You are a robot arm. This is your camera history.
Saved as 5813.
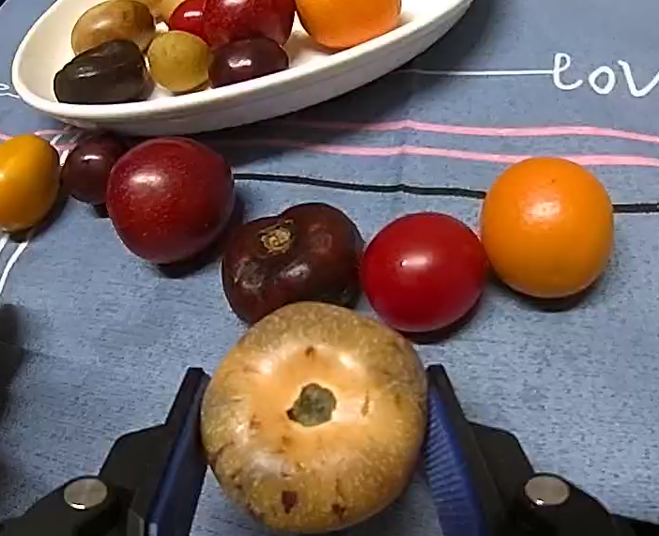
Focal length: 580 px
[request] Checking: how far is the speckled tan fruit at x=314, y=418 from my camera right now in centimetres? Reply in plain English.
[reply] In camera coordinates, the speckled tan fruit at x=314, y=418 has a depth of 10.0 cm.
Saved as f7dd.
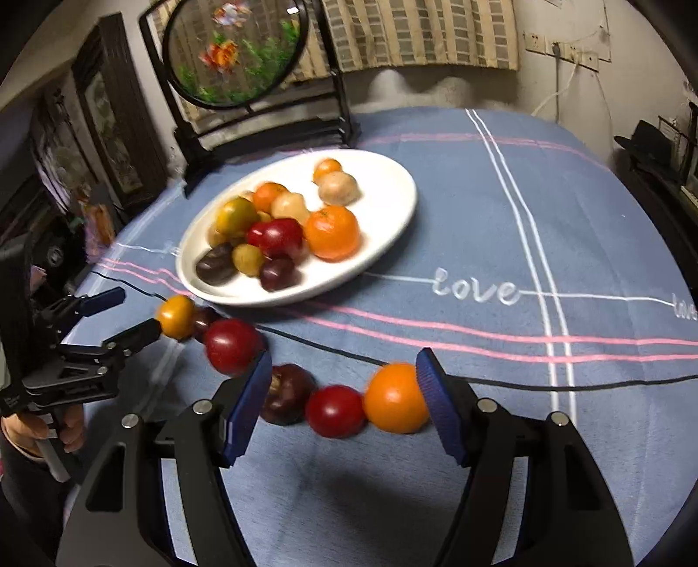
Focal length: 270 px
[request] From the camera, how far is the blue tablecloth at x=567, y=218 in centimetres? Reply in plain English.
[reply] The camera is separated from the blue tablecloth at x=567, y=218 by 19.0 cm.
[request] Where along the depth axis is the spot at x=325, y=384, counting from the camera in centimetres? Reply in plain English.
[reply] The spot at x=325, y=384 lies at roughly 16.2 cm from the camera.
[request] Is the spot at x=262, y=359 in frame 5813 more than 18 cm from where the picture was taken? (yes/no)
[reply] No
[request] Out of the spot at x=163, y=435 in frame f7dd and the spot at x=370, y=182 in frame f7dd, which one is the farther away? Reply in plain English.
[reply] Comparing how far the spot at x=163, y=435 in frame f7dd and the spot at x=370, y=182 in frame f7dd are from the camera, the farther is the spot at x=370, y=182 in frame f7dd.
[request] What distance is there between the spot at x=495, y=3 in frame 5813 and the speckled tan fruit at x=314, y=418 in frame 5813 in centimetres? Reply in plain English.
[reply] The distance from the spot at x=495, y=3 in frame 5813 to the speckled tan fruit at x=314, y=418 in frame 5813 is 23.2 cm.
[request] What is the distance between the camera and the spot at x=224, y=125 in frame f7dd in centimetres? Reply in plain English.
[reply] The distance from the camera to the spot at x=224, y=125 in frame f7dd is 41.5 cm.
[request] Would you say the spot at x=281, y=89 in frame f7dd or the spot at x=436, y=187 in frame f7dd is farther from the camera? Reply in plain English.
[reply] Comparing the spot at x=436, y=187 in frame f7dd and the spot at x=281, y=89 in frame f7dd, the more distant object is the spot at x=281, y=89 in frame f7dd.
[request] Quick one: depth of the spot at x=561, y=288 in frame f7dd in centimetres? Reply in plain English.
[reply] The image puts the spot at x=561, y=288 in frame f7dd at a depth of 15.2 cm.
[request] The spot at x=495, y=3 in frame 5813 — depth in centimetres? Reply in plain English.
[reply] The spot at x=495, y=3 in frame 5813 appears at a camera distance of 25.2 cm.
